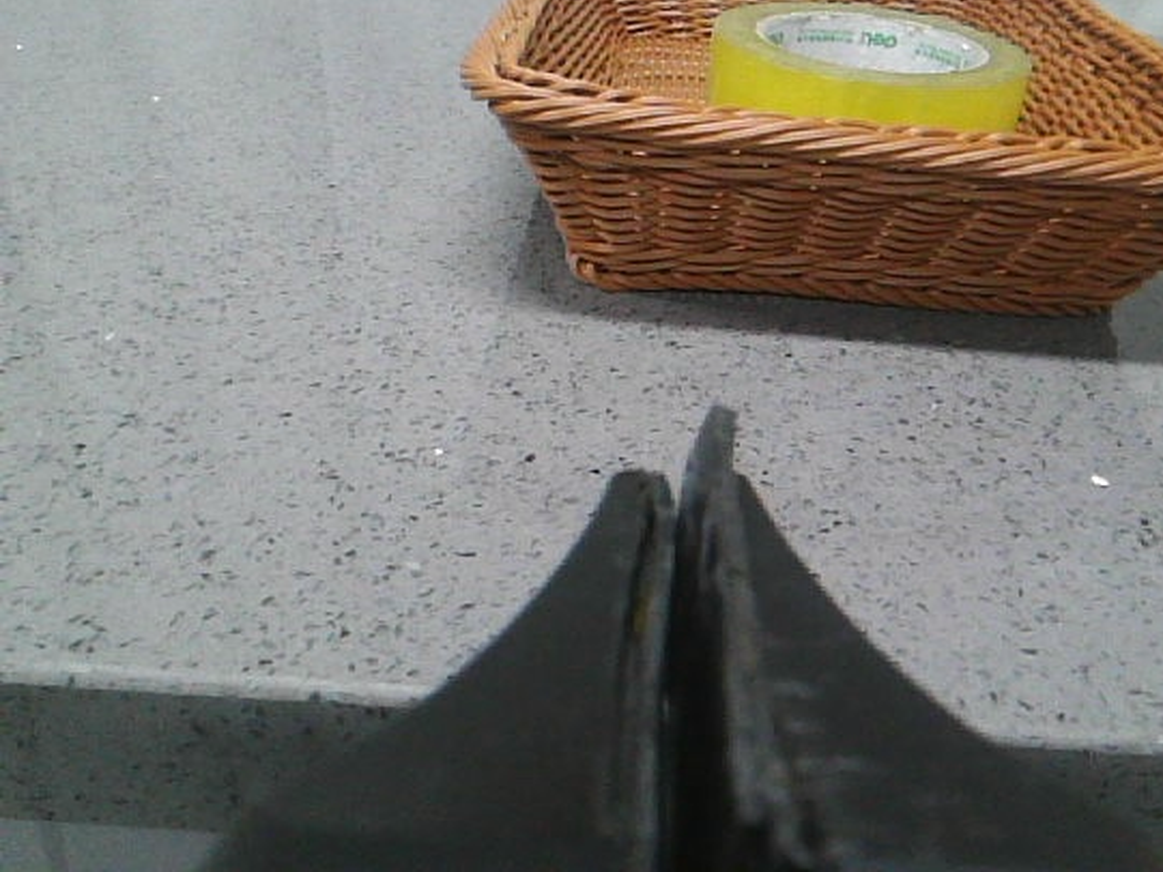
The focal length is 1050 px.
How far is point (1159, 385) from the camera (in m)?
0.302
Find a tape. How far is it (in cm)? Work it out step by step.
Pixel: (796, 67)
Edges: (711, 50), (1028, 76)
Apparent span = √((1028 − 711)² + (76 − 50)²) = 318 px
Real span ≈ 10.3 cm
Depth = focal length × real span / apparent span = 1050 × 10.3 / 318 = 34.0 cm
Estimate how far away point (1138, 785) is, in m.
0.190
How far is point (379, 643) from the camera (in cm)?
19.2
